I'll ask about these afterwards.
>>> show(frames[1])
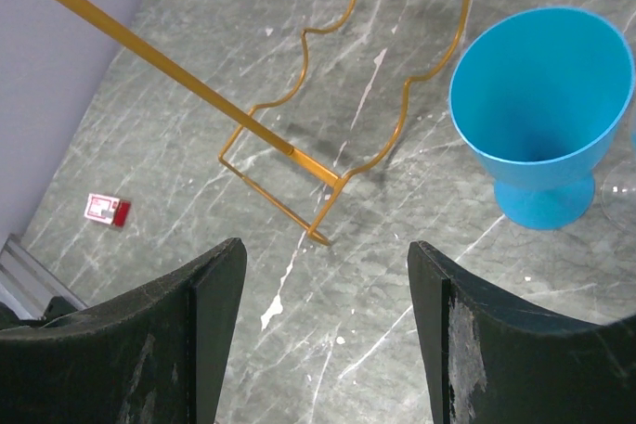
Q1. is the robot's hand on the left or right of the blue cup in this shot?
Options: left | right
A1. left

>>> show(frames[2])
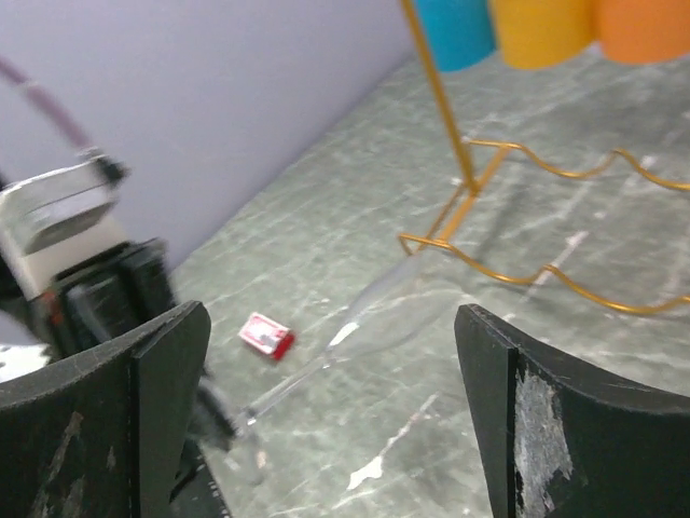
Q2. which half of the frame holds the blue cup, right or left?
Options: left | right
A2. right

